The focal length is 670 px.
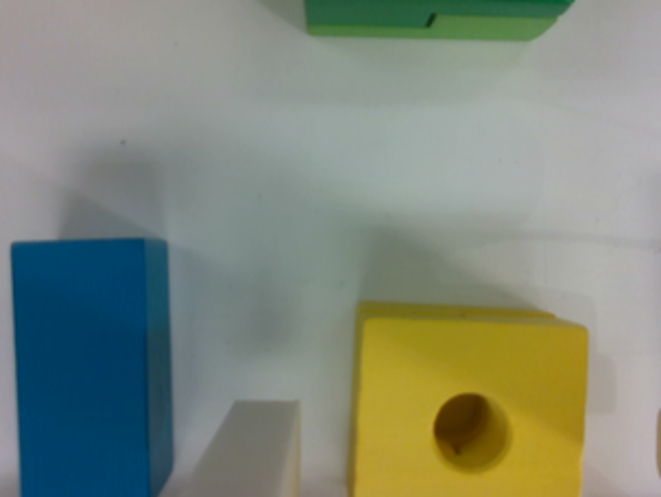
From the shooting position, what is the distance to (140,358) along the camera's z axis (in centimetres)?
14.7

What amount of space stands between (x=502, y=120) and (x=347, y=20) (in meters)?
0.049

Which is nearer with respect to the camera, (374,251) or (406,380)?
(406,380)

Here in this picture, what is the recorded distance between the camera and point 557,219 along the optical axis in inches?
6.98

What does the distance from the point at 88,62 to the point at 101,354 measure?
0.254 feet

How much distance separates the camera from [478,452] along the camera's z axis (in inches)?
6.13

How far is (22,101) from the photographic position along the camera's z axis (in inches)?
6.85

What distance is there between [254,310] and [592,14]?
11.8 cm

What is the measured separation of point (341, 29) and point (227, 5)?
3.1 centimetres

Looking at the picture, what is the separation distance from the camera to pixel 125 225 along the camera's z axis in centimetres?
17.5

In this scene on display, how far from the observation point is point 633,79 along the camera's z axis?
17.7 cm

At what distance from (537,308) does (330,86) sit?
80 mm

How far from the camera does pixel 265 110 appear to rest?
0.175 meters

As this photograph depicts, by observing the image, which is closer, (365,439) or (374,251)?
(365,439)

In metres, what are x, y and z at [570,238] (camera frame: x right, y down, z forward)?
(0.063, -0.003, 0.178)

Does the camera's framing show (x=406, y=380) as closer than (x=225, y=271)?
Yes

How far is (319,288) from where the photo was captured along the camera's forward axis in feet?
0.580

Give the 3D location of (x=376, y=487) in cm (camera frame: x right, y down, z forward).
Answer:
(1.0, 5.2, 14.7)

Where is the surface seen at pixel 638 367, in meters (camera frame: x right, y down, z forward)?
(0.082, 0.032, 0.179)

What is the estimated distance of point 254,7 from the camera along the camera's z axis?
0.175m
